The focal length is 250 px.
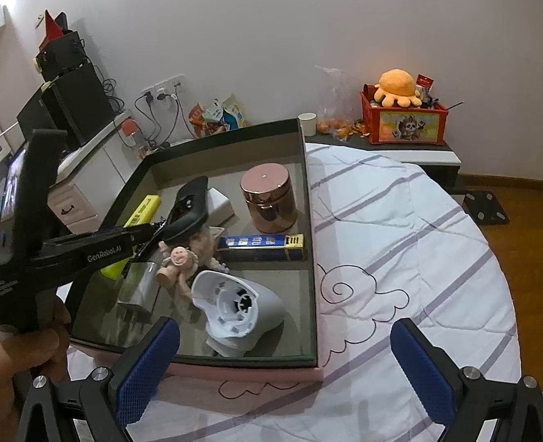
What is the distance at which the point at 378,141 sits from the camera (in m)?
0.90

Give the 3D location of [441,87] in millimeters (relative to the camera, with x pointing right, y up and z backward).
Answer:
(754, 641, -843)

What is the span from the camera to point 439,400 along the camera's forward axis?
53 mm

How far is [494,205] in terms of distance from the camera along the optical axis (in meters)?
1.02

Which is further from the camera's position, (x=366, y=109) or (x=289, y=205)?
(x=366, y=109)

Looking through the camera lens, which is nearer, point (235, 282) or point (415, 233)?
point (235, 282)

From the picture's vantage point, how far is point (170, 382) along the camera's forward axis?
0.17 m

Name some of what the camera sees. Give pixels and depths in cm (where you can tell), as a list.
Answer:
- white quilt (390, 255): 20.2 cm
- red crate (405, 122): 81.4 cm
- box (311, 255)
- highlighter (145, 210): 23.7 cm

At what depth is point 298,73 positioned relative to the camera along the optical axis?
0.95 metres

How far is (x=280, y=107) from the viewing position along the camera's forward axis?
1.07 metres

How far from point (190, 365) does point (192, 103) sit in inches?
47.91

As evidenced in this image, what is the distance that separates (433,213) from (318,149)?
186mm

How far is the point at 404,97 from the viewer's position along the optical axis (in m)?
0.77

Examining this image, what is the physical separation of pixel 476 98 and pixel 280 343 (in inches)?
53.93

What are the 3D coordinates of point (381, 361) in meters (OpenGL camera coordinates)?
(0.076, -0.096, -0.143)

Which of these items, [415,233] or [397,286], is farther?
[415,233]

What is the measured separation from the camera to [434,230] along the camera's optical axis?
207 millimetres

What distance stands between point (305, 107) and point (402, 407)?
3.744 ft
